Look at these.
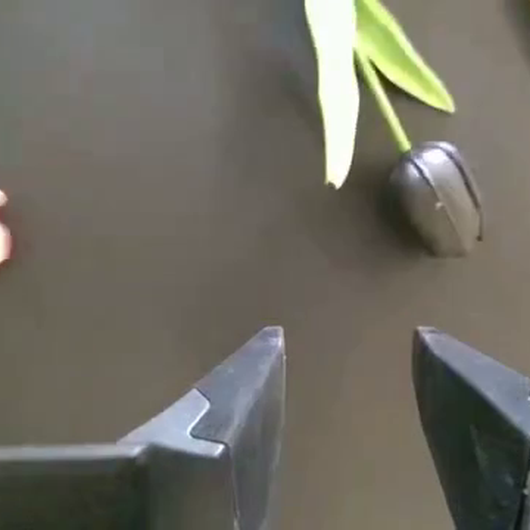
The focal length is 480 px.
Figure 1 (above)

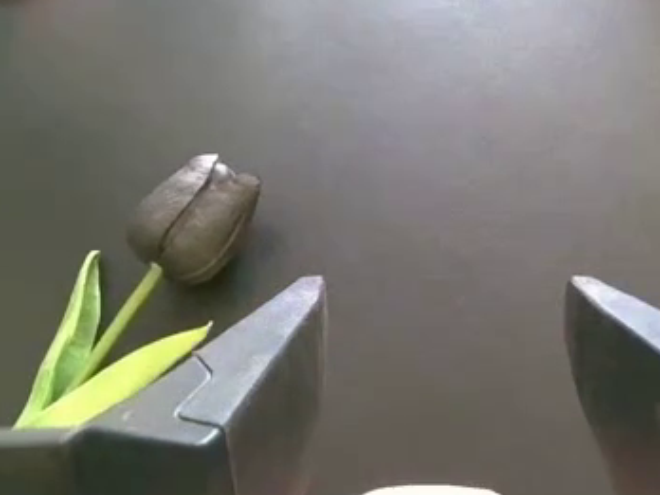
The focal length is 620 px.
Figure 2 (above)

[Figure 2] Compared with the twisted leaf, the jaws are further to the right in the image.
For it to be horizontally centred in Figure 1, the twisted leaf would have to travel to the left.
